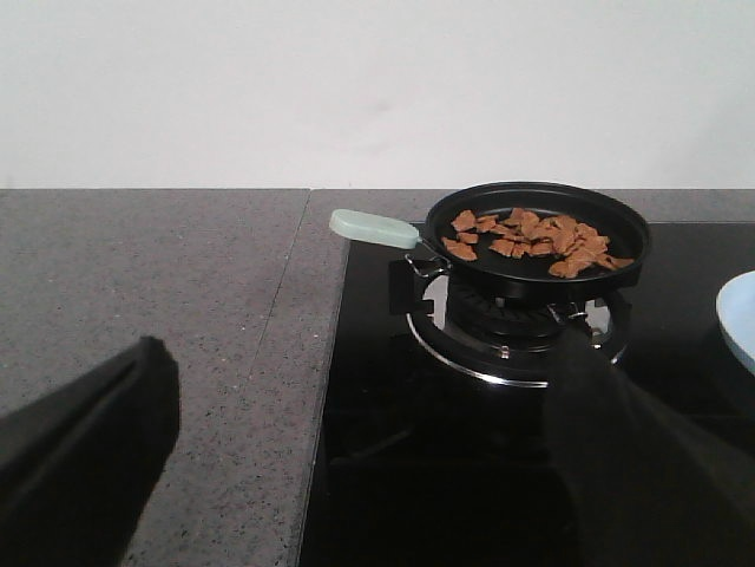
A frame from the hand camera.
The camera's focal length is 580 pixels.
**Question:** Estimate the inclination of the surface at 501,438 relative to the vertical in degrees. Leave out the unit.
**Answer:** 89

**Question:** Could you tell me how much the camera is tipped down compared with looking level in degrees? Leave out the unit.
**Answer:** 34

